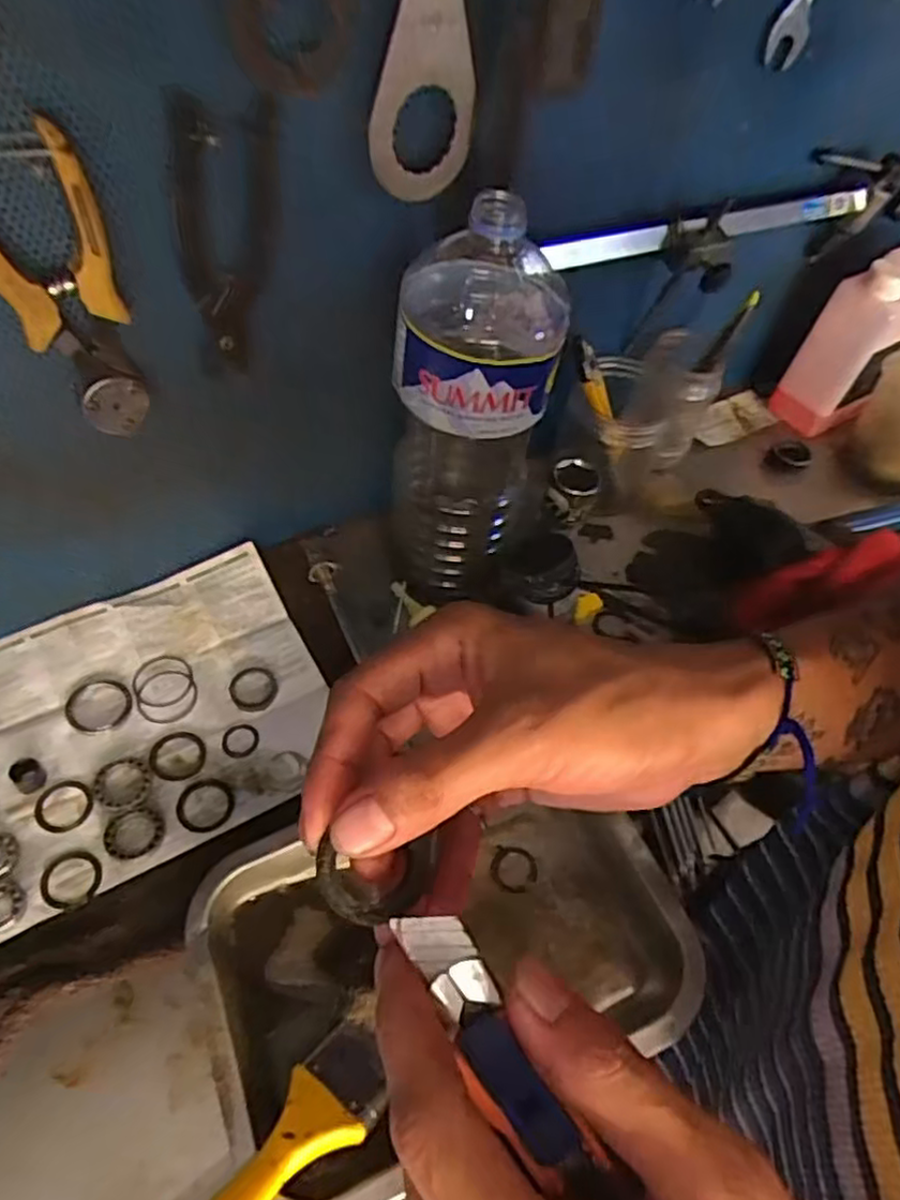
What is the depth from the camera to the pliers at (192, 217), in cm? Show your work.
Edges: (214, 115), (214, 374)
True size parallel to the image plane ≈ 14.5 cm
Size in pixels = 374 - 115 = 259 px
Focal length ≈ 730 px
Distance from the camera = focal length × true size / size in pixels = 730 × 14.5 / 259 = 40.9 cm
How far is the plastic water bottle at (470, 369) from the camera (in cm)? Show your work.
Edges: (518, 195), (410, 587)
True size parallel to the image plane ≈ 28.8 cm
Size in pixels = √((518 - 410)² + (587 - 195)²) = 407 px
Distance from the camera = focal length × true size / size in pixels = 730 × 28.8 / 407 = 51.7 cm
